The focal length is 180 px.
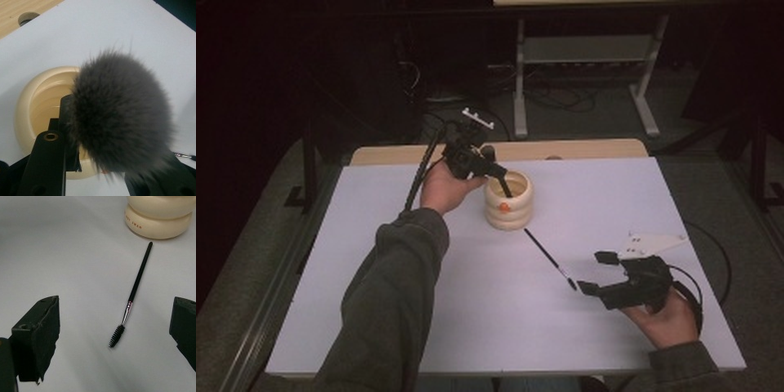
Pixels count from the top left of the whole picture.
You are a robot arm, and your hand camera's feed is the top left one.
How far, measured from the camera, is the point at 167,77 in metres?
0.334

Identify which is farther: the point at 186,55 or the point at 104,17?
the point at 186,55

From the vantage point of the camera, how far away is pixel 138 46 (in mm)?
343

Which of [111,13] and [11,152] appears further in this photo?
[111,13]

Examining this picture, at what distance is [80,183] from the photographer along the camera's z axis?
0.213 meters

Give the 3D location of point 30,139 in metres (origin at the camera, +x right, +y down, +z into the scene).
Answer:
(-0.048, 0.029, 0.120)

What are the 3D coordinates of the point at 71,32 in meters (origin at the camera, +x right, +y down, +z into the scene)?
(-0.047, -0.116, 0.306)

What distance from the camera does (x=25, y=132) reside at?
12.3cm

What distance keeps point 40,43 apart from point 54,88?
0.133 meters

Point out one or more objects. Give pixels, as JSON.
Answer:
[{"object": "fluffy grey makeup brush", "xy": [121, 111]}, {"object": "holder", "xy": [38, 101]}]

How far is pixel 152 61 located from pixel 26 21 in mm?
247

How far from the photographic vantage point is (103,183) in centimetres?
22.4

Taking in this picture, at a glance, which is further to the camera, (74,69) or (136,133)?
(74,69)

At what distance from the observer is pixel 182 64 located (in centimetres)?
36.0

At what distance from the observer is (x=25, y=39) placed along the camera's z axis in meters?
0.271

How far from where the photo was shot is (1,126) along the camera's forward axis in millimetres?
206

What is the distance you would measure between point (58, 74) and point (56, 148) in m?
0.100

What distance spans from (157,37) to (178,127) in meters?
0.183
